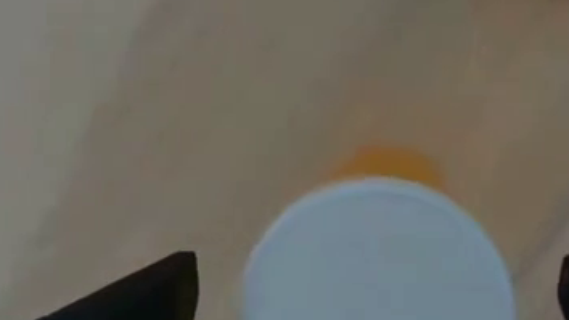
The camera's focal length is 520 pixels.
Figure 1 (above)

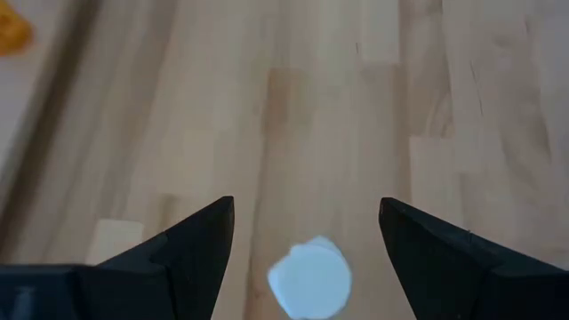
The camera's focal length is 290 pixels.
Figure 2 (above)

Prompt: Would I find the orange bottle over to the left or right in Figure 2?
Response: left

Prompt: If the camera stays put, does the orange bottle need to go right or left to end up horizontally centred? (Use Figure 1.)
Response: left

